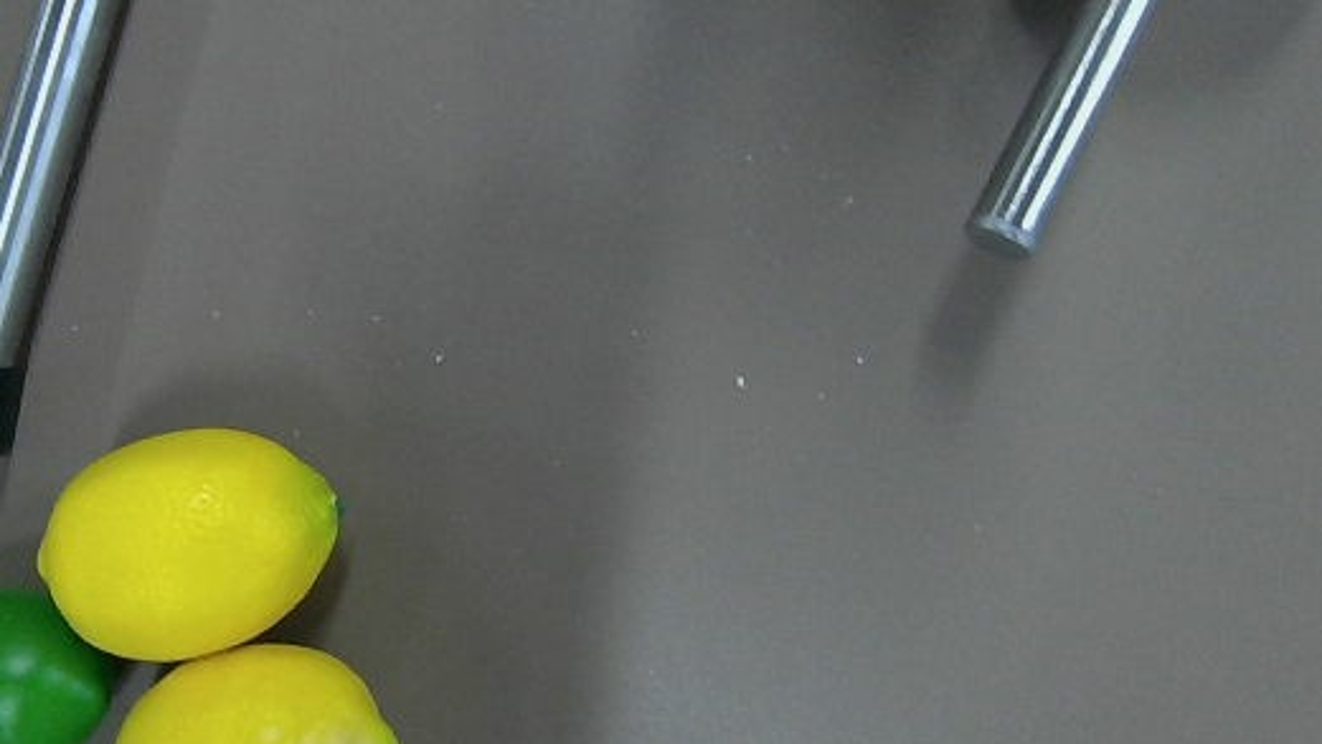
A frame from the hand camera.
(1) Estimate the lemon at <186, 539>'s real width, not how big it looks in the image.
(1) 18.0 cm (2) 8.5 cm
Solution: 2
(2) From this vantage point, how far off is the lemon at <186, 539>?
(1) 33.3 cm (2) 15.1 cm (3) 22.4 cm
Solution: 1
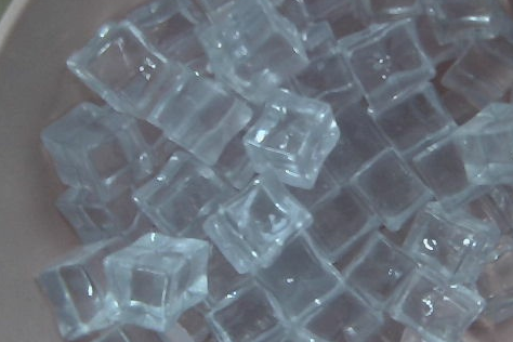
(3) Estimate the ice at <292, 137>'s real width, not how big it looks in the image.
(1) 3.8 cm (2) 2.5 cm
Solution: 2
(4) From this vantage point, how far off is the ice at <292, 137>?
(1) 32.5 cm (2) 15.7 cm
Solution: 2
